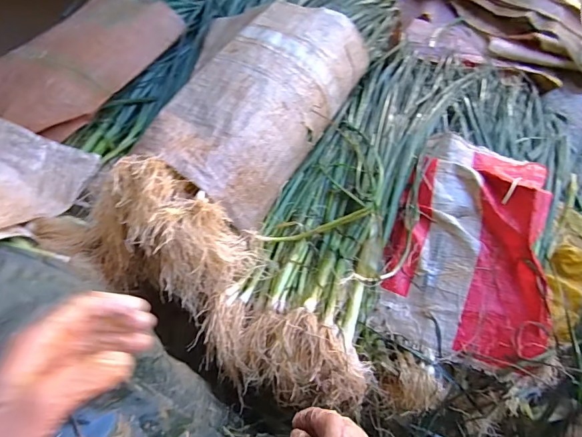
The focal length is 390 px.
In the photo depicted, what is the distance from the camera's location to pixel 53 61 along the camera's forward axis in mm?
909

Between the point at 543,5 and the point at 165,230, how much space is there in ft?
4.108

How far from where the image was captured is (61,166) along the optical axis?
82.8 cm

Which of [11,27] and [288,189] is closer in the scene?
[288,189]

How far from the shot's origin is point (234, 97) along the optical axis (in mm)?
674

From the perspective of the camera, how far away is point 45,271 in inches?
15.88

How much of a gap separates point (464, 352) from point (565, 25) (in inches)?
41.87

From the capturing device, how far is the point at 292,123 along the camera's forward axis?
27.67 inches

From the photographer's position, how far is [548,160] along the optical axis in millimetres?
791

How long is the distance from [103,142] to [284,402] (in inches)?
27.23

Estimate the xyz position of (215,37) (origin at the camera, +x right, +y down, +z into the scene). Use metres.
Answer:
(-0.175, -0.416, 0.908)

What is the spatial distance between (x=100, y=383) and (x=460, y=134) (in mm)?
741

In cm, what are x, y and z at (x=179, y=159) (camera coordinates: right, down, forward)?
(-16.9, -8.9, 59.4)

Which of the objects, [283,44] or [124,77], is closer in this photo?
[283,44]

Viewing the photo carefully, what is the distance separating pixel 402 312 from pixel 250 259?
0.253 meters

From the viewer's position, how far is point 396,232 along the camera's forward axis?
2.217 ft

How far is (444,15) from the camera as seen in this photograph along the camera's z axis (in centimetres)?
123.9

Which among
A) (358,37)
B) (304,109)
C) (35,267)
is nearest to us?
(35,267)

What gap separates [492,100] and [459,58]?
21.9 cm

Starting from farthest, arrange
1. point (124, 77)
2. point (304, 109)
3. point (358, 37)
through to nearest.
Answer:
point (124, 77)
point (358, 37)
point (304, 109)

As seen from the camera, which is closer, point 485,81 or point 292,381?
point 292,381

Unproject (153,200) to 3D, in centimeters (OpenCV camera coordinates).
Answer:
(-19.3, -2.5, 55.3)

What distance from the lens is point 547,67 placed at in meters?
1.143
